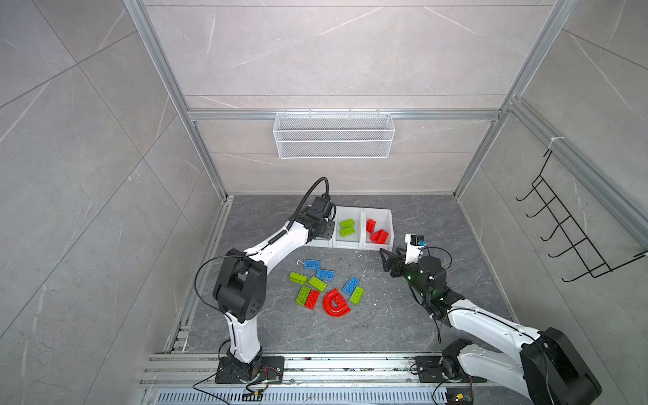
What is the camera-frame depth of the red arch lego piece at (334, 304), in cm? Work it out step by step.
True size ≈ 9.4 cm
Edges: (326, 293), (342, 316)
Size in pixels = √((342 − 326)² + (316 − 293)²) = 28 px
Focal length ≈ 250 px
Distance from the camera = focal length × true size / size in pixels = 250 × 9.4 / 28 = 83.9 cm
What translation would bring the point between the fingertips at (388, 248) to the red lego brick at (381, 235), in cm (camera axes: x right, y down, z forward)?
1.4, -3.1, 17.7
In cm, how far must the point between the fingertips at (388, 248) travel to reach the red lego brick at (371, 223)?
21.8
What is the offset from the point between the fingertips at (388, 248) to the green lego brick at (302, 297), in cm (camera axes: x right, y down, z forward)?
-29.9, 17.9, 3.8
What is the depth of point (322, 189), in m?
1.251
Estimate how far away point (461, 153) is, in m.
1.099
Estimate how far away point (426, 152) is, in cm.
108.9
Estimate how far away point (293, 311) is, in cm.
86.8
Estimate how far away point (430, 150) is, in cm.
107.6
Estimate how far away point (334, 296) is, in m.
0.888
